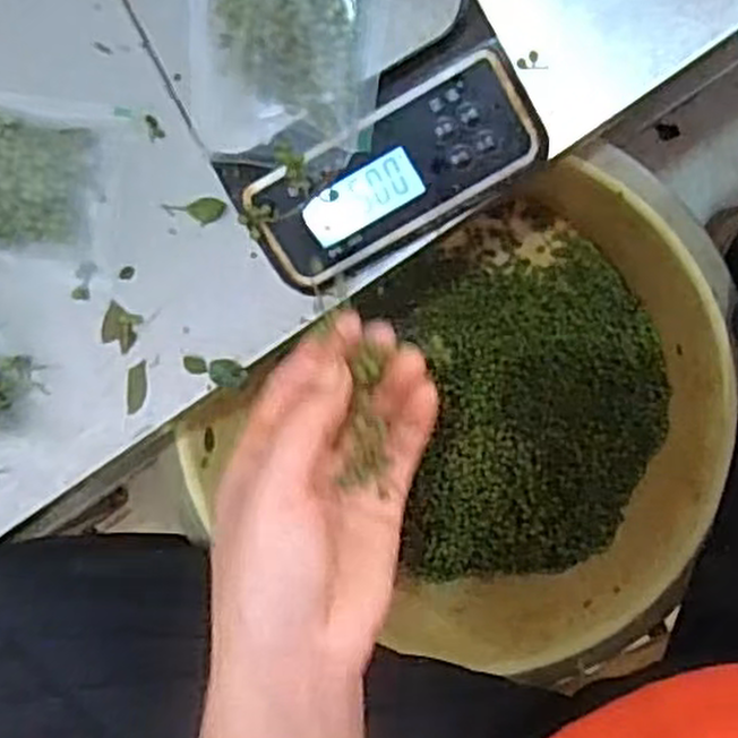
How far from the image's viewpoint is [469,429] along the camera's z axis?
2.120 feet

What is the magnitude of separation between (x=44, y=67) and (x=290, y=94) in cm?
18.2

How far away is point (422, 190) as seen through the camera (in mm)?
444

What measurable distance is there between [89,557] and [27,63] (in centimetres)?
27.4

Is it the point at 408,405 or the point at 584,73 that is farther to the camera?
the point at 584,73

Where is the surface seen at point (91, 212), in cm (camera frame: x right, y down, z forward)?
(-14.9, -8.6, 49.8)

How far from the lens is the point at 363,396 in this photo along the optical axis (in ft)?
1.326

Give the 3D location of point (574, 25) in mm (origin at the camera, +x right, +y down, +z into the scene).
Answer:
(106, -177, 444)

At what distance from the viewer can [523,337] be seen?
2.111ft

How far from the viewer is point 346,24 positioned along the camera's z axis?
0.395 meters

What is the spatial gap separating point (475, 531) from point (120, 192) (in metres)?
0.335

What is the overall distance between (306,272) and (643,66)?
20.1 cm

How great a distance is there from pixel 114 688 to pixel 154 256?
224 mm

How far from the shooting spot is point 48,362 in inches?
20.24

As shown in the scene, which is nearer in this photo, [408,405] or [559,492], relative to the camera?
[408,405]

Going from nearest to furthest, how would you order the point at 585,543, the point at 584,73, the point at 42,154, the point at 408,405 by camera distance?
the point at 408,405, the point at 584,73, the point at 42,154, the point at 585,543

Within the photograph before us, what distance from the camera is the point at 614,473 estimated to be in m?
0.637

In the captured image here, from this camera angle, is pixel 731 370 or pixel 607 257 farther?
pixel 607 257

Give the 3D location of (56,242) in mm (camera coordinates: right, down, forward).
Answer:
(-168, -69, 500)

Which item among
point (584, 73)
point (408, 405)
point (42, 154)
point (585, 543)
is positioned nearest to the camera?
point (408, 405)

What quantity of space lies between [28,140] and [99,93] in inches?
1.77

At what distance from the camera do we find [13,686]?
485 millimetres

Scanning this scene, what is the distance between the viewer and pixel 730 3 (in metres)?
0.417
